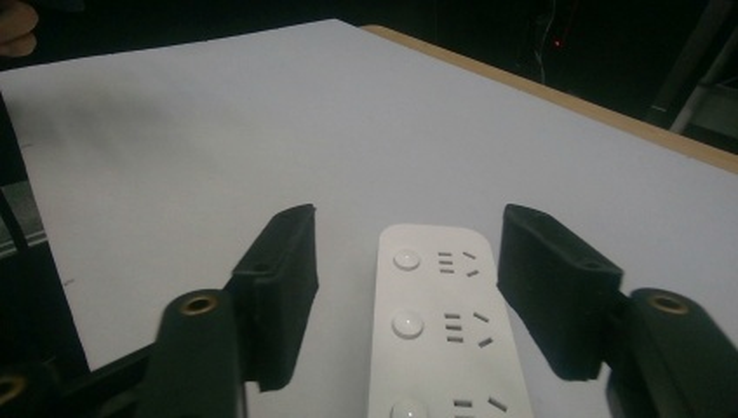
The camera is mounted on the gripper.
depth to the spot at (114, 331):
19.9 cm.
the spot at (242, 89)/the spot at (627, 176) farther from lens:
The spot at (242, 89).
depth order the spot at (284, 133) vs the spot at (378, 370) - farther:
The spot at (284, 133).
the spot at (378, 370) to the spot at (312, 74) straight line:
42.3 cm.
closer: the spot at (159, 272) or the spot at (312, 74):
The spot at (159, 272).
